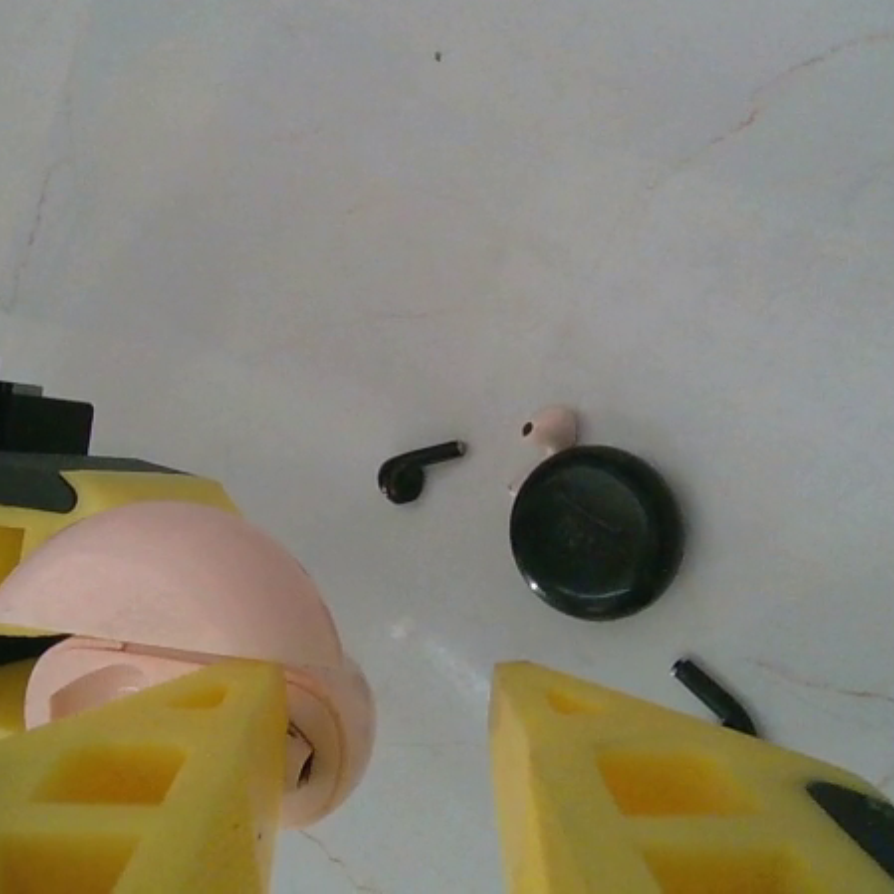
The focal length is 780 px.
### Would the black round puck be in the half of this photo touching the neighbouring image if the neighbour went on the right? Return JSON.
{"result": "yes"}

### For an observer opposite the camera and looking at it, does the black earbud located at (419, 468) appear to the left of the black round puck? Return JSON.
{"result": "no"}

